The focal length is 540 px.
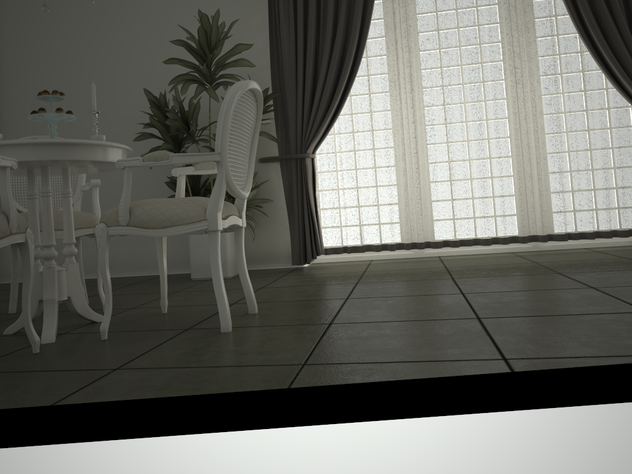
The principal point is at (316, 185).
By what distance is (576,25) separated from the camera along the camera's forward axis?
4222 millimetres

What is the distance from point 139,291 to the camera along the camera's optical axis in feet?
12.5

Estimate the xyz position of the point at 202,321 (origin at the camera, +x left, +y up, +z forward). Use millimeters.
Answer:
(517, -619, 2485)

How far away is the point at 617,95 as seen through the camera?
168 inches

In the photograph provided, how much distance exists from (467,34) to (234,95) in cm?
289

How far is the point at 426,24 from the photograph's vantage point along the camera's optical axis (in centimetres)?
457

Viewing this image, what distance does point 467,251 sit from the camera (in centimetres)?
474

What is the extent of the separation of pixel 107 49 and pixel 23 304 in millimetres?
3630

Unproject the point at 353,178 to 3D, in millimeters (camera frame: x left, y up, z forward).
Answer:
(-318, 63, 4641)

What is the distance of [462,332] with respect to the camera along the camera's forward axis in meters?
1.92

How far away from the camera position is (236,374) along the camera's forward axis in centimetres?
159

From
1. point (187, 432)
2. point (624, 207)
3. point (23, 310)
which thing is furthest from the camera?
point (624, 207)

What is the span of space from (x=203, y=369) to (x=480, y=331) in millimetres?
958

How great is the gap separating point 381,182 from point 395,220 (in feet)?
1.10

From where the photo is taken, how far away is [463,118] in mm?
4495

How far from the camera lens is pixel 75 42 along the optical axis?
5.18 metres

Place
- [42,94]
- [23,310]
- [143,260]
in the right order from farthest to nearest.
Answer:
[143,260] > [42,94] > [23,310]

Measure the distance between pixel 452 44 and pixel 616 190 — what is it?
1.75 m

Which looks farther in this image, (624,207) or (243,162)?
(624,207)

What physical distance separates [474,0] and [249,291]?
329 centimetres

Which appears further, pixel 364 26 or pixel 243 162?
pixel 364 26

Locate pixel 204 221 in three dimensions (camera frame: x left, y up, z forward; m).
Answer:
(0.46, -0.15, 2.24)

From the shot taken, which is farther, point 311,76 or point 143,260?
point 143,260
